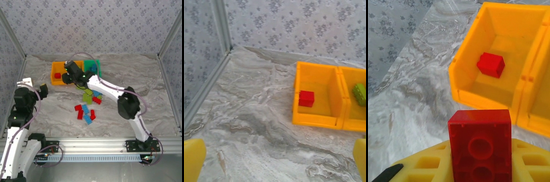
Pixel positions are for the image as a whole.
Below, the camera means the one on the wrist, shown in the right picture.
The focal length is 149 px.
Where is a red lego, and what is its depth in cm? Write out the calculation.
Position in the image: (480, 146)
Endpoints: (450, 146), (511, 145)
Size in pixels = √((511 − 450)² + (146 − 145)²) = 61 px
Actual size ≈ 2.9 cm
Distance = focal length × actual size ÷ size in pixels = 149 × 2.9 ÷ 61 = 7.1 cm
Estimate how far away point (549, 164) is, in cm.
6.1
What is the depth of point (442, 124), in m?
0.29
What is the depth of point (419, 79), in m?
0.36
